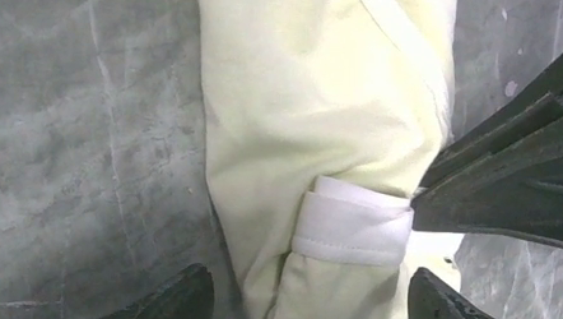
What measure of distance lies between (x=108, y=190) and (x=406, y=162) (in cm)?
8.1

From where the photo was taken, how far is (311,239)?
0.145m

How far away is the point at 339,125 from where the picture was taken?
0.150m

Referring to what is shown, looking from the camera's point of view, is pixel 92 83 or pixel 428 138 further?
pixel 428 138

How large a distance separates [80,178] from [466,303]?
9.2 cm

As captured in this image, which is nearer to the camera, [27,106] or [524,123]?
[27,106]

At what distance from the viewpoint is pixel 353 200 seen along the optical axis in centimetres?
14.5

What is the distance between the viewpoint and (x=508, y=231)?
0.544ft

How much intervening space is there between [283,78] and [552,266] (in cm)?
17.7

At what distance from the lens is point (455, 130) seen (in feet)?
0.665

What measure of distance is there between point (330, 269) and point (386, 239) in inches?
0.70

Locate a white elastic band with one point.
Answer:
(357,226)

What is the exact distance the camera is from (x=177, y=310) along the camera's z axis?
11.5 cm

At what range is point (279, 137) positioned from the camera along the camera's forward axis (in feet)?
0.478

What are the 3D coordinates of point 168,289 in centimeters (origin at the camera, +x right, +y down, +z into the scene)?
(-2.4, 2.8, 12.1)

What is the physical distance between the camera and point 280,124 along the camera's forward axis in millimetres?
146

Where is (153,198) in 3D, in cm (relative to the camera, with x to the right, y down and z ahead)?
(-3.3, 1.0, 14.4)

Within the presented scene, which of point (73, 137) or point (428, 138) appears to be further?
point (428, 138)
